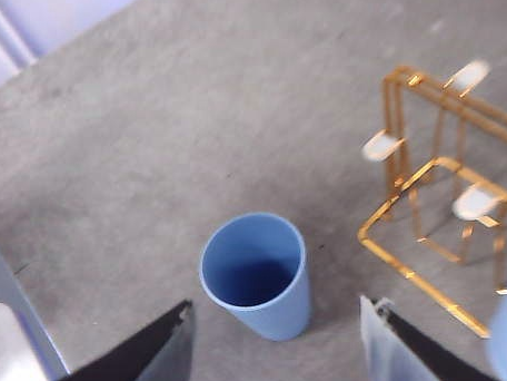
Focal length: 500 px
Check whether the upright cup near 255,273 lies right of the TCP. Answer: no
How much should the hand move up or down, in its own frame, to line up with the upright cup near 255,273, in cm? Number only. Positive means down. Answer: 14.1
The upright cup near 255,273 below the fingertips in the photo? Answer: no
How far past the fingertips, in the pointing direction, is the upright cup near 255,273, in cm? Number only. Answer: 30.0
